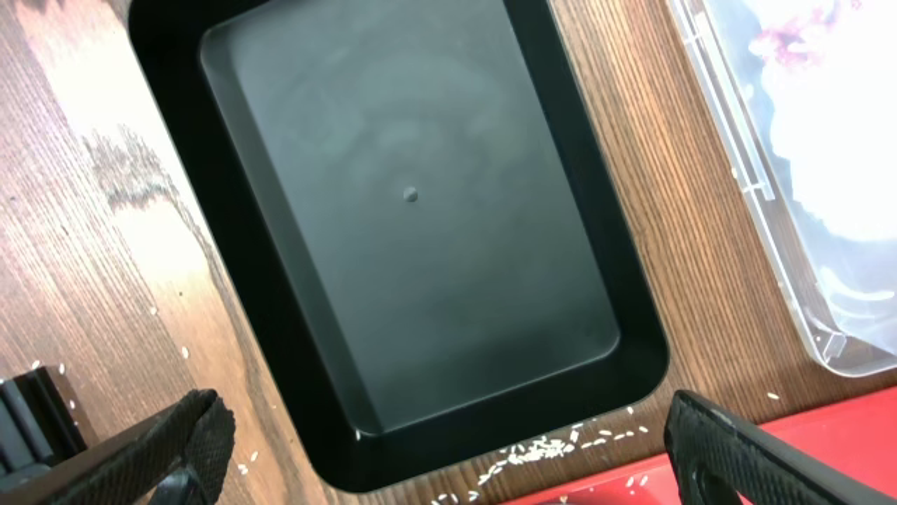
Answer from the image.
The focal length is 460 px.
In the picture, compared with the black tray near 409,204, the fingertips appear lower.
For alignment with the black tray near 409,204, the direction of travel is left.
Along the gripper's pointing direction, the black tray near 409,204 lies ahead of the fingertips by 17.0 centimeters.
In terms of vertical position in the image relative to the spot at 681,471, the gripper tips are further up.
